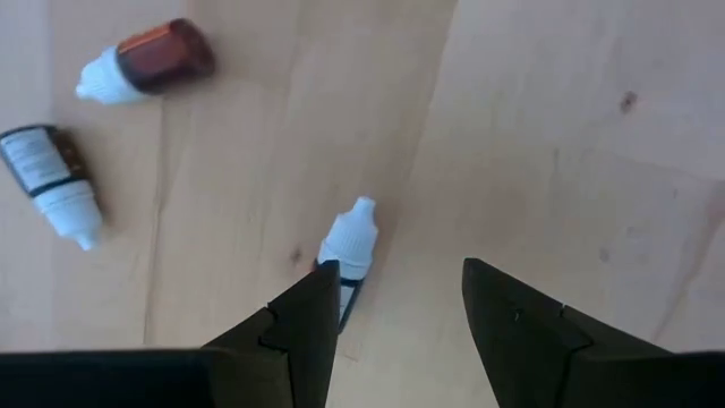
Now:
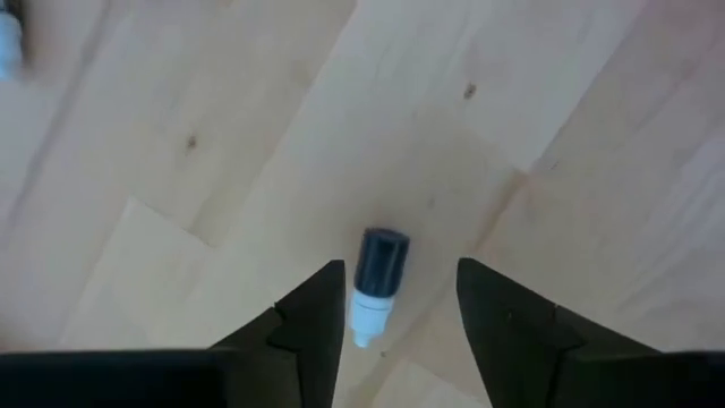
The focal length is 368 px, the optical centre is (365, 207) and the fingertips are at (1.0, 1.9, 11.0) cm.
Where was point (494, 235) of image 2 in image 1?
[705, 269]
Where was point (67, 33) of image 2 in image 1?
[134, 180]
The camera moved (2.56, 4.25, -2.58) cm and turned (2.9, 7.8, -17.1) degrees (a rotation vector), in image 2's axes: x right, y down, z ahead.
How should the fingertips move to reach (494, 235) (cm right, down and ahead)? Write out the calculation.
In image 1: (705, 269)
Lens distortion: small
Corrected for the turn = (705, 269) rotated by (-2.9, -7.8, 17.1) degrees = (595, 363)
Parallax in y = 363 - 235 = 128 px
Pixels from centre = 363 - 207 = 156 px
Depth = (focal length * move down - pixels from centre * move ahead) / parallax = (368 * 4.25 - 156 * (-2.58)) / 128 = (1564 - (-402.48)) / 128 = 1966.48 / 128 = 15.4 cm
Right of the camera = (x - centre x) * depth / focal length = (494 - 365) * 15.4 / 368 = 5.4 cm
Down from the camera = (y - centre y) * depth / focal length = (235 - 207) * 15.4 / 368 = 1.2 cm
Offset = (right, down, depth) - fingertips = (5.4, 1.2, 15.4) - (1.0, 1.9, 11.0) = (4.4, -0.7, 4.4) cm
If I closed now, would that point be between the fingertips? no
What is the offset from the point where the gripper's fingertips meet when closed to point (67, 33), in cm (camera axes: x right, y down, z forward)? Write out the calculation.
In image 1: (134, 180)
Lens distortion: small
Corrected for the turn = (134, 180) rotated by (-2.9, -7.8, 17.1) degrees = (78, 116)
Parallax in y = 116 - 33 = 83 px
Pixels from centre = 116 - 207 = -91 px
Depth = (focal length * move down - pixels from centre * move ahead) / parallax = (368 * 4.25 - (-91) * (-2.58)) / 83 = (1564 - 234.78) / 83 = 1329.22 / 83 = 16.0 cm
Right of the camera ≈ -13.2 cm
Down from the camera ≈ -7.6 cm
Offset = (right, down, depth) - fingertips = (-13.2, -7.6, 16.0) - (1.0, 1.9, 11.0) = (-14.2, -9.5, 5.0) cm
If I closed now, would that point be between the fingertips? no
